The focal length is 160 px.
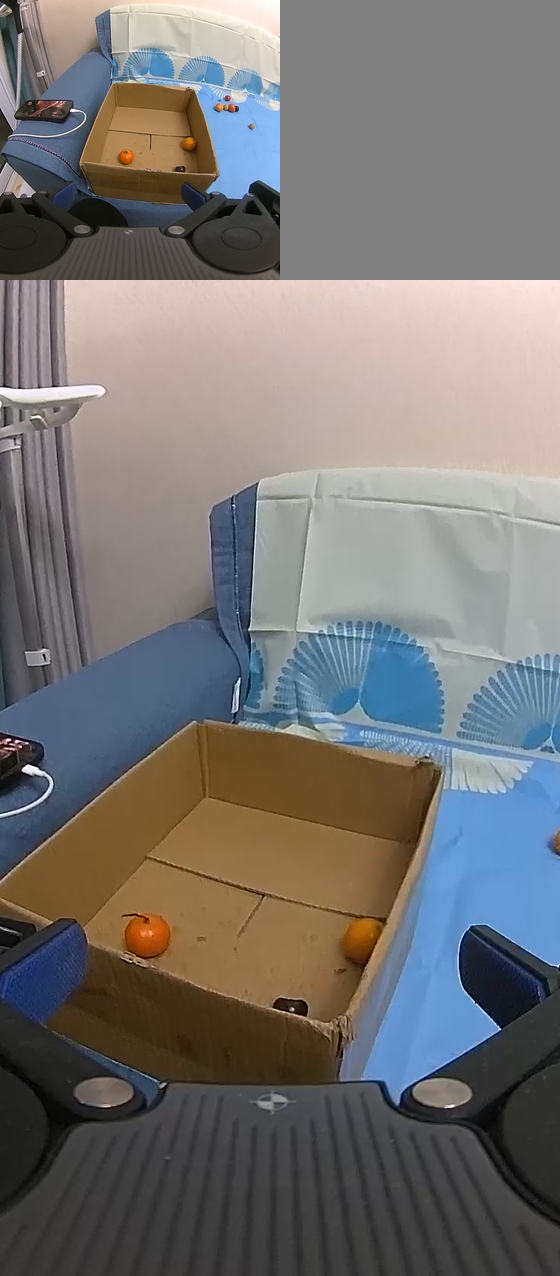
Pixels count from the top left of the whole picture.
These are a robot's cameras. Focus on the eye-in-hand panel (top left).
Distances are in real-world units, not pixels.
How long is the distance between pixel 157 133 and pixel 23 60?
79.9 centimetres

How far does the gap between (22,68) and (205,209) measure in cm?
96.9

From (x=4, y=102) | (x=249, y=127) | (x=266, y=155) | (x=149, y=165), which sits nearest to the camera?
(x=149, y=165)

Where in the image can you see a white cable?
(66,133)

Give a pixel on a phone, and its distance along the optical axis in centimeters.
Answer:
(45, 110), 34.9 centimeters

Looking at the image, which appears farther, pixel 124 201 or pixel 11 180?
pixel 11 180

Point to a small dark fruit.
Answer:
(180, 169)

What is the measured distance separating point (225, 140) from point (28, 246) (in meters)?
0.617

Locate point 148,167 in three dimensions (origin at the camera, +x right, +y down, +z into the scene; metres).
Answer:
(0.022, 0.072, 0.422)

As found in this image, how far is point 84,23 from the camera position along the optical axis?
2.451 ft

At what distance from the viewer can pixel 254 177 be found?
16.62 inches

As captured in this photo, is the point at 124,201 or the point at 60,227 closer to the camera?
the point at 60,227

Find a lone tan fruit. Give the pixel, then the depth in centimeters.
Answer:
(252, 126), 57.7 centimeters

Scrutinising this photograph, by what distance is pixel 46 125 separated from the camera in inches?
12.97

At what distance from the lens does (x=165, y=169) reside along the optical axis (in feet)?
1.366

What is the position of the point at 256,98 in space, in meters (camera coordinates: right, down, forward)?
(0.686, -0.246, 0.736)

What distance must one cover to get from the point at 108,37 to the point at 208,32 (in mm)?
517

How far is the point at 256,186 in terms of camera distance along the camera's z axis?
101mm

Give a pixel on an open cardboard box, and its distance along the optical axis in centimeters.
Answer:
[149,178], 31.1 centimeters

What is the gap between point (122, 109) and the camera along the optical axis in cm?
58.8

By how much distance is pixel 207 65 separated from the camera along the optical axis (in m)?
0.743

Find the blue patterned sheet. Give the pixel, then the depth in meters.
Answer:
(253, 161), 0.465 meters

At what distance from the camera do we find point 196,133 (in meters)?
0.468
